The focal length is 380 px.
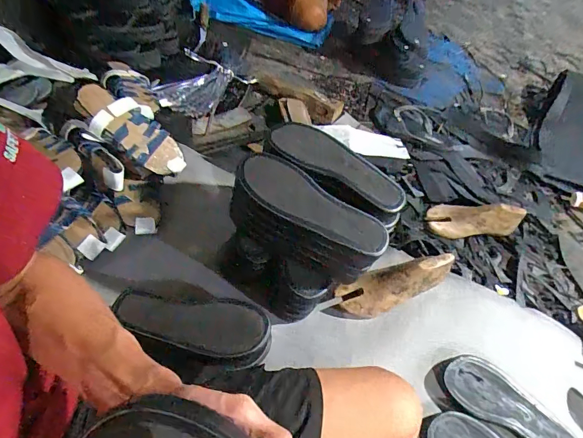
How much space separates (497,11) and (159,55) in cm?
134.2

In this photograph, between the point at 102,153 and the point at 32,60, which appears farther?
the point at 32,60

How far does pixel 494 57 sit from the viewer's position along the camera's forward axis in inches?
55.86

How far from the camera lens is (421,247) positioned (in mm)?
812

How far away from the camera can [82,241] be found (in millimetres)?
673

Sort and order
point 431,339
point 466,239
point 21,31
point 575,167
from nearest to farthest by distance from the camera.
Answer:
point 431,339 → point 466,239 → point 21,31 → point 575,167

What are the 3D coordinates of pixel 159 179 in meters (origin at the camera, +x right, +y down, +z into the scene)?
(-0.262, -0.077, 0.754)

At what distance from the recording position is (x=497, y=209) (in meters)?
0.82

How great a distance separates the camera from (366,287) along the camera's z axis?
2.303 feet

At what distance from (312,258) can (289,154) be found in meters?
0.17

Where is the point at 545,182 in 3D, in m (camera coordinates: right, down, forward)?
(0.720, -0.104, 1.081)

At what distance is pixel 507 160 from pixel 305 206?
858 millimetres

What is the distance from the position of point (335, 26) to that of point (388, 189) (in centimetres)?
87.4

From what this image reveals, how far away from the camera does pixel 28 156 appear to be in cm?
34.6

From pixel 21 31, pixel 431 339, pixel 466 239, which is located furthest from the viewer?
pixel 21 31

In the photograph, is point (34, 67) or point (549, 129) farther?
point (549, 129)

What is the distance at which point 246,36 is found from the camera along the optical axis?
1.23m

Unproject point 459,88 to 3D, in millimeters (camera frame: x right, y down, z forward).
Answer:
(598, -466, 1356)

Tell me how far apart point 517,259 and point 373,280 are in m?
0.38

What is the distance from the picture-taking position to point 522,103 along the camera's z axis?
1.31 m

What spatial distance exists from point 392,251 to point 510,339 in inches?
10.25

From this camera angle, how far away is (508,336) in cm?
69.5

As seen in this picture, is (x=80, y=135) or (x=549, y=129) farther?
(x=549, y=129)
